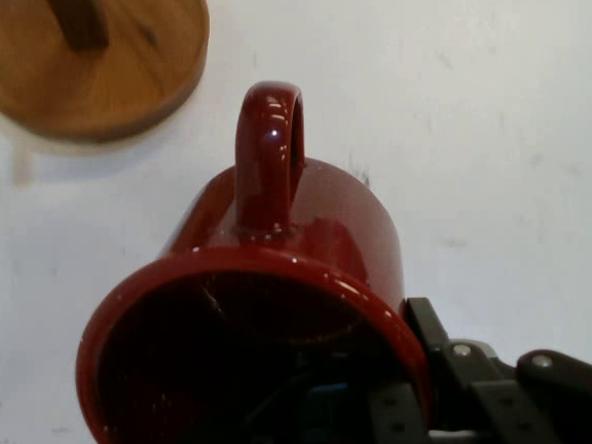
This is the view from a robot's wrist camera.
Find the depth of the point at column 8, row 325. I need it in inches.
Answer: Estimated at 12.7 inches.
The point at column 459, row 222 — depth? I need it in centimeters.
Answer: 33.9 centimeters.
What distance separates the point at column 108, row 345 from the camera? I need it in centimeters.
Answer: 14.9 centimeters or so.
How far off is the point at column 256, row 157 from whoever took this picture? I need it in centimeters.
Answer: Depth: 13.4 centimeters.
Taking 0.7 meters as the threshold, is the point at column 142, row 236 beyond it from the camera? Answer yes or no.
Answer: no
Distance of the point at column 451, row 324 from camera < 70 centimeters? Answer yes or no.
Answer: yes
